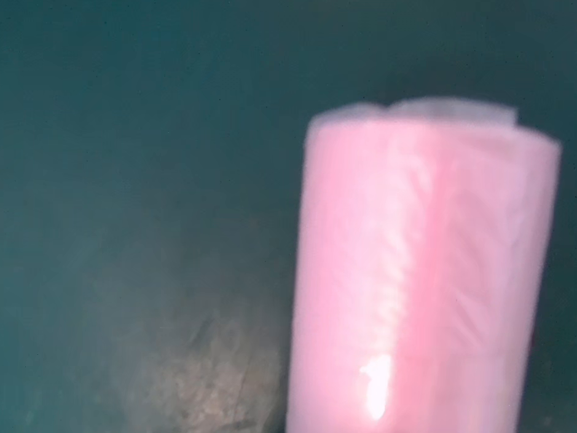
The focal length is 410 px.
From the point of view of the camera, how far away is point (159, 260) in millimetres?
100

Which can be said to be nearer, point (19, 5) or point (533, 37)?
point (533, 37)

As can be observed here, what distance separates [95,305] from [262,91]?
61 mm

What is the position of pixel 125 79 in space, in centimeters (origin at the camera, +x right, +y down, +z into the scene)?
(-3.4, -2.6, 10.1)

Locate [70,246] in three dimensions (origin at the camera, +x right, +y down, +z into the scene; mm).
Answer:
(-49, 8, 105)

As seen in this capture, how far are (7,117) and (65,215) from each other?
23mm

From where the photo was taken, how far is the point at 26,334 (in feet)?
0.353

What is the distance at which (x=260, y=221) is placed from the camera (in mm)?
95

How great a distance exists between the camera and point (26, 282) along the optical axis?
10.7cm

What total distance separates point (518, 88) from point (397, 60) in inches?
1.00

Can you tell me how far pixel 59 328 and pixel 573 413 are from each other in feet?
0.404

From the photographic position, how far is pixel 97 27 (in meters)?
0.102

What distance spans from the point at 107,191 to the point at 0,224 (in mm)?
27

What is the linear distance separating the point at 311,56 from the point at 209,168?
31 millimetres

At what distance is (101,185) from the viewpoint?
0.102 meters

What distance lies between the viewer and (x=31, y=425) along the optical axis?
108 millimetres

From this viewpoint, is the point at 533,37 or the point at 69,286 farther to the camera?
the point at 69,286

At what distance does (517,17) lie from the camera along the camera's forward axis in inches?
3.29

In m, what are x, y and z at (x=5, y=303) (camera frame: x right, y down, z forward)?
(-0.067, 0.020, 0.109)

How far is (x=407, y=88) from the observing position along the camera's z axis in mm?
88

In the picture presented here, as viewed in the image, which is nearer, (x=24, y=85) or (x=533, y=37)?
(x=533, y=37)
